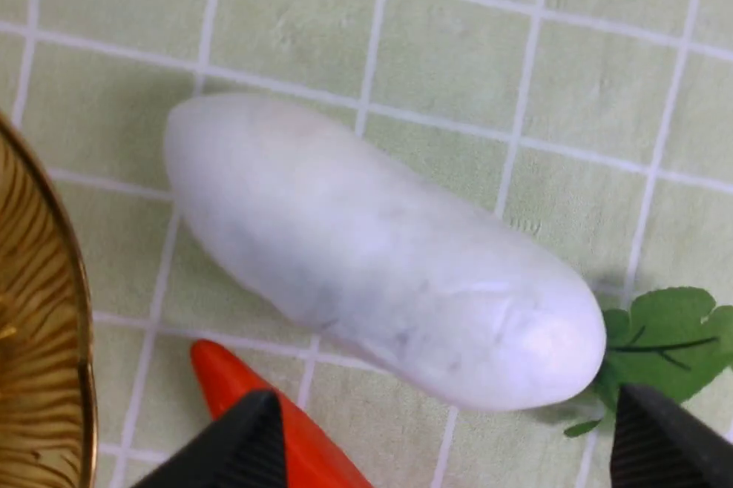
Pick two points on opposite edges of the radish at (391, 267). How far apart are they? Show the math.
Physical size: about 12.4 cm
Edges: (165, 134), (588, 383)
Size in the image = sqrt((588 - 165)^2 + (383 - 134)^2) = 491 px
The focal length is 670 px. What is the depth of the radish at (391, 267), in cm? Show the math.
Depth = focal length * physical size / size in the image = 670 * 12.4 / 491 = 16.9 cm
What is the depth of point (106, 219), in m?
0.19
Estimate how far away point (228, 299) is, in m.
0.20
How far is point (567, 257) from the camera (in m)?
0.21
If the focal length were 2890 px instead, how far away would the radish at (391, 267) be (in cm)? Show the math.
Depth = focal length * physical size / size in the image = 2890 * 12.4 / 491 = 73.0 cm
